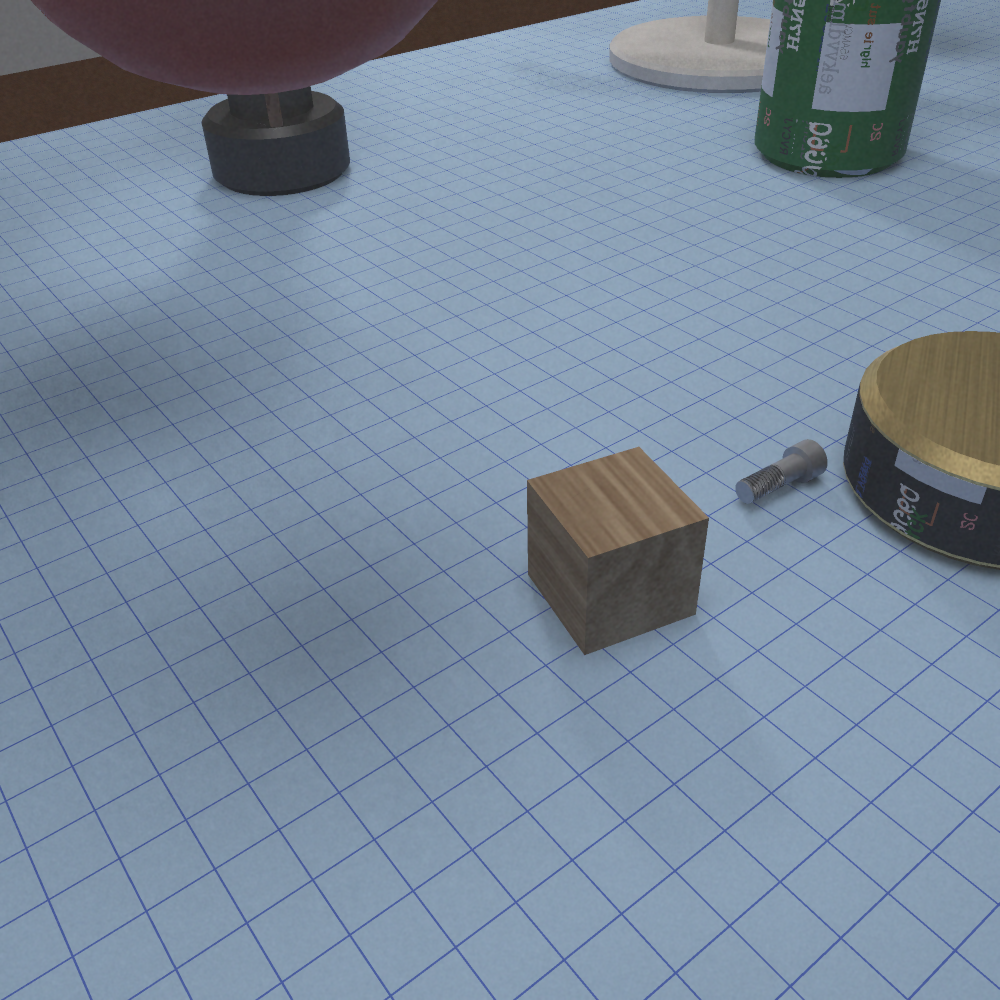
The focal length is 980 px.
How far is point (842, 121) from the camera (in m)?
0.494
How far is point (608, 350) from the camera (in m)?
0.384
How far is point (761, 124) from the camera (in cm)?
52.9
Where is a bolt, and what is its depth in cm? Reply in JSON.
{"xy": [785, 471], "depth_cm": 30.5}
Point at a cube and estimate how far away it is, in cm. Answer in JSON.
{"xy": [614, 548], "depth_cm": 24.1}
